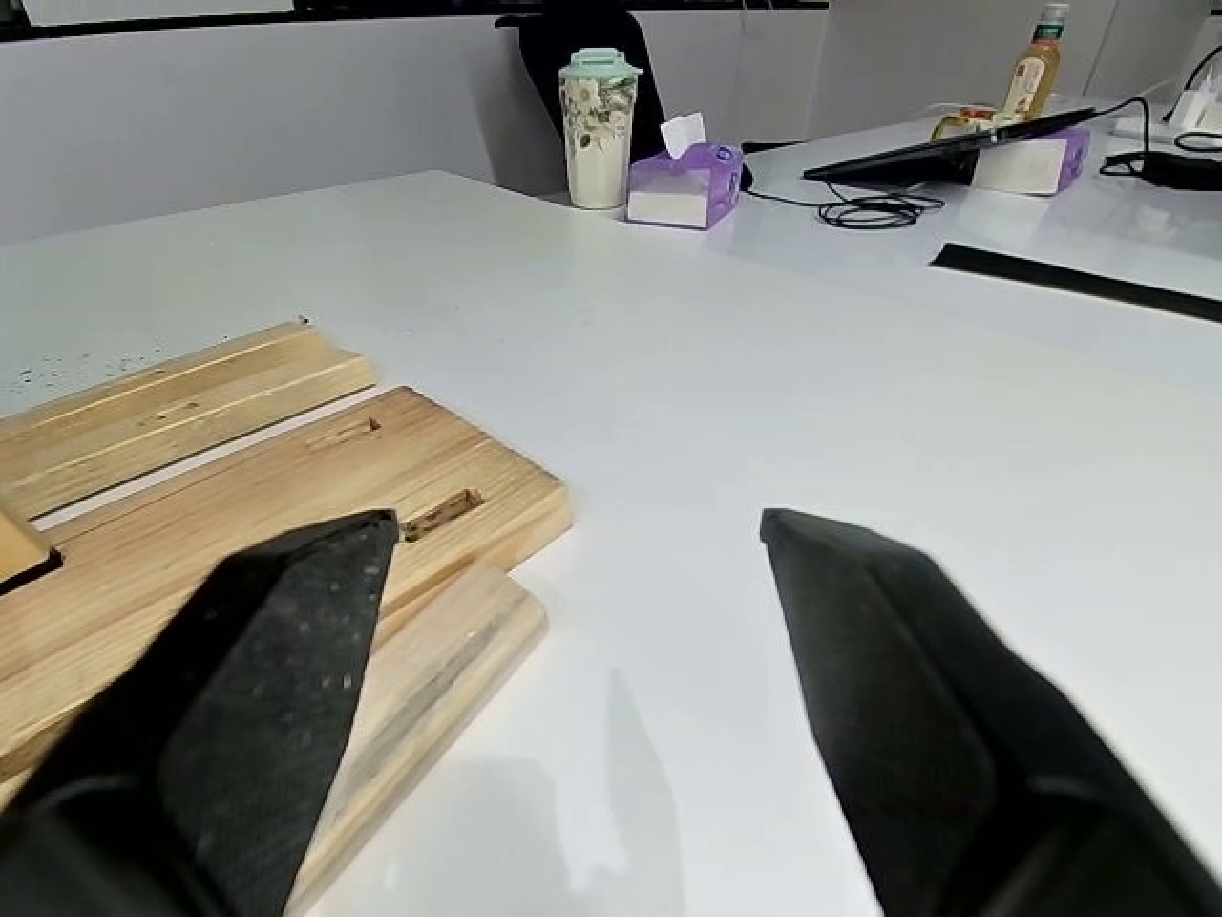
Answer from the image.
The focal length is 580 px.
1. Which side edge of the image is the purple tissue pack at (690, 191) not nearer to than the black strip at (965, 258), left or right? Format: JSON
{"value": "right"}
2. If the purple tissue pack were exchanged with the black strip, would the purple tissue pack have to travel leftward in the camera's view? Format: JSON
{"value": "no"}
